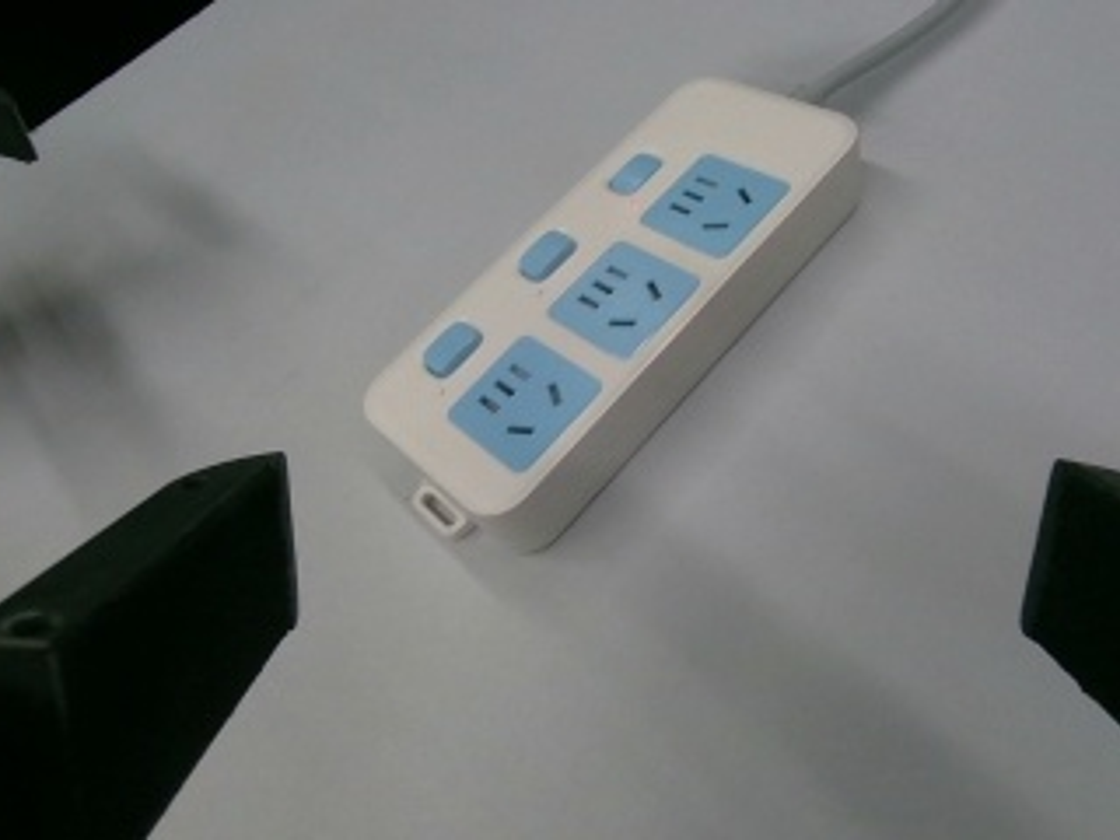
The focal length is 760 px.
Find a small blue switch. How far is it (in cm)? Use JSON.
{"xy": [460, 341], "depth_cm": 22.9}
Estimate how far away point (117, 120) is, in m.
0.448
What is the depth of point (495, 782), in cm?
19.2
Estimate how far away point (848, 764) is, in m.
0.171
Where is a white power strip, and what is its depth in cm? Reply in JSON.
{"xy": [547, 372], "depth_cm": 21.5}
